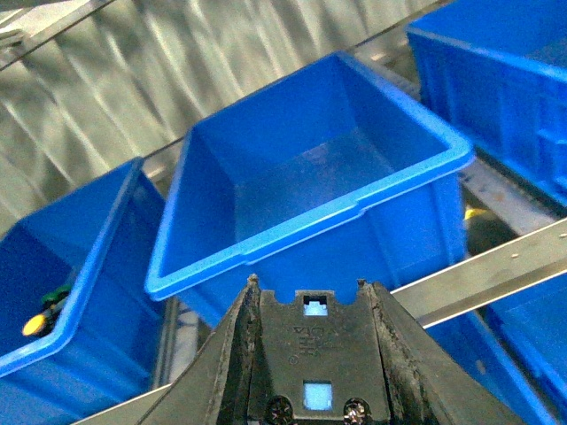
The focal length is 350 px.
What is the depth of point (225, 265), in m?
0.324
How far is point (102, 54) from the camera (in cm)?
139.7
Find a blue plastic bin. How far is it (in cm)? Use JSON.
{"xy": [317, 183], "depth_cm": 66.1}
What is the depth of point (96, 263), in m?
0.454
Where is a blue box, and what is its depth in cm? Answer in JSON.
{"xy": [516, 84], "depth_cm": 39.9}
